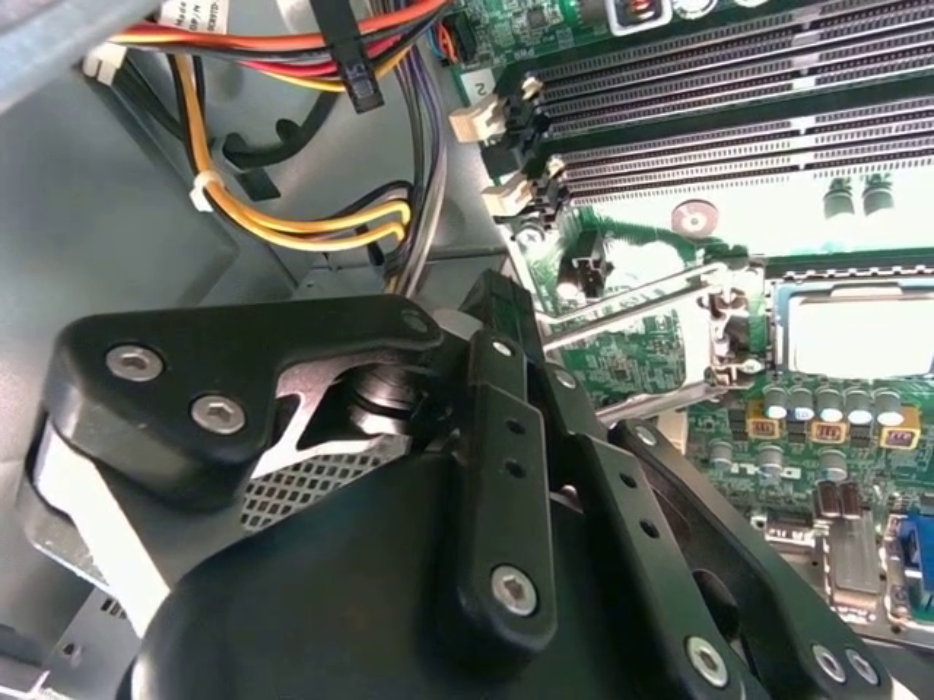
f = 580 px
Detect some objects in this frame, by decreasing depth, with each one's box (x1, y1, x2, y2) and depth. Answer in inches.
1. cylindrical capacitor: [709, 440, 733, 471]; 8.4 in
2. cylindrical capacitor: [813, 481, 841, 519]; 8.2 in
3. cylindrical capacitor: [839, 481, 862, 521]; 8.1 in
4. cylindrical capacitor: [756, 445, 784, 477]; 7.9 in
5. cylindrical capacitor: [819, 449, 848, 483]; 7.6 in
6. cylindrical capacitor: [763, 385, 788, 420]; 7.0 in
7. cylindrical capacitor: [790, 386, 814, 421]; 6.9 in
8. cylindrical capacitor: [816, 388, 845, 423]; 6.7 in
9. cylindrical capacitor: [845, 389, 873, 426]; 6.6 in
10. cylindrical capacitor: [874, 389, 905, 427]; 6.5 in
11. green computer motherboard: [444, 0, 934, 634]; 5.1 in
12. yellow cable: [171, 57, 410, 251]; 4.7 in
13. yellow cable: [261, 48, 410, 92]; 4.2 in

